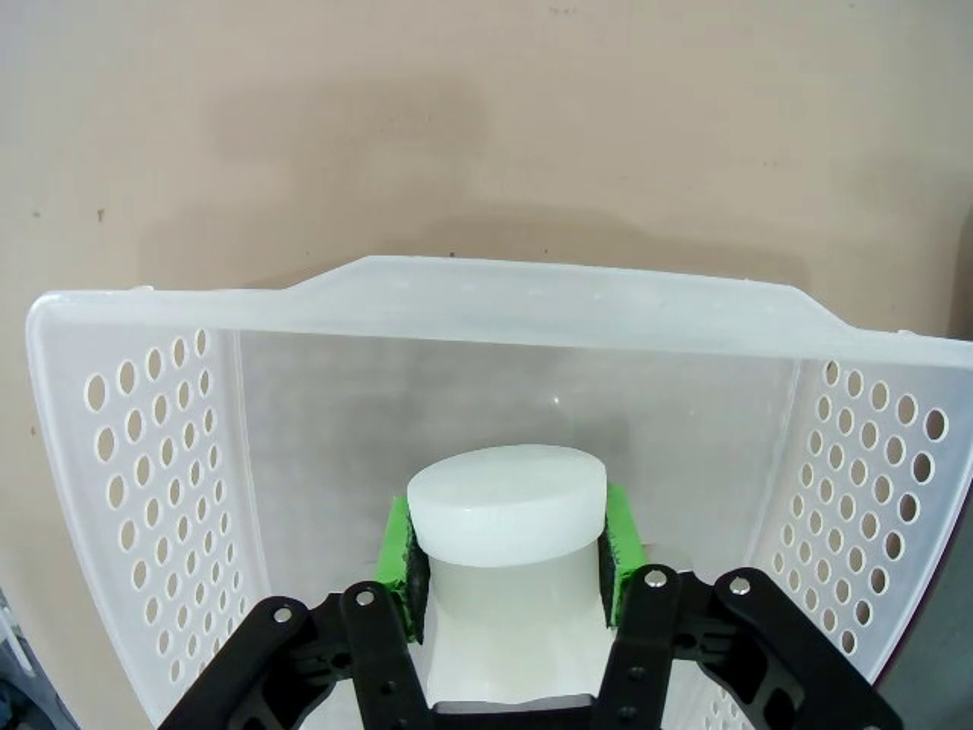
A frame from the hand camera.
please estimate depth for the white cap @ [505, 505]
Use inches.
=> 4.8 in.
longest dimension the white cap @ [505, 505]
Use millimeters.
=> 48 mm.
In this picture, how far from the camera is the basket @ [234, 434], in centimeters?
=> 16.4 cm.
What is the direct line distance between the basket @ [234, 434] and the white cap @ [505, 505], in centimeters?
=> 9.5 cm.
